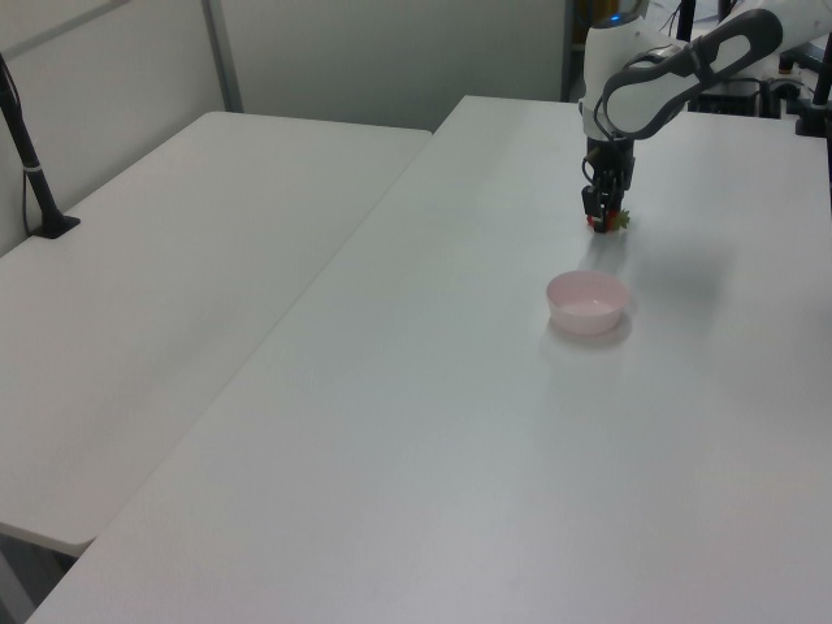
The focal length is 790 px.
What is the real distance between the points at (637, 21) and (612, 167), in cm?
22.8
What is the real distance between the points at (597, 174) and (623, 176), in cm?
6.0
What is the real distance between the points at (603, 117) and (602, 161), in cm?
8.1
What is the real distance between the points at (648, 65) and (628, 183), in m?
0.313
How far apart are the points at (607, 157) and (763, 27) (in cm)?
34.6
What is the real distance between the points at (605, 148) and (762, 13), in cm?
34.3
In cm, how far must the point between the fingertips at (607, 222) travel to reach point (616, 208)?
3.0
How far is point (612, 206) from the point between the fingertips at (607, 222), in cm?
3.2
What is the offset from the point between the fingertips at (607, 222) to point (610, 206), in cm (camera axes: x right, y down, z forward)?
0.6, -3.1, 0.7
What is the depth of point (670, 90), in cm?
105.1
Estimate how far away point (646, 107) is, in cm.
107.5
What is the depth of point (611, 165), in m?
1.278
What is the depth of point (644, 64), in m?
1.100
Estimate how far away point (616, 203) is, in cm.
138.5
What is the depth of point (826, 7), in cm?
93.2
